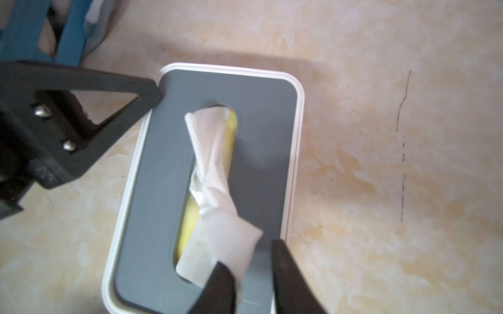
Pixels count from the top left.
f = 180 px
For alignment with the tissue paper at [222, 245], how much vertical motion in the tool frame does the gripper need?
Answer:
up 1.7 centimetres
distance left right from fingers to the tissue paper at [222, 245]?
Answer:
left 1.4 centimetres
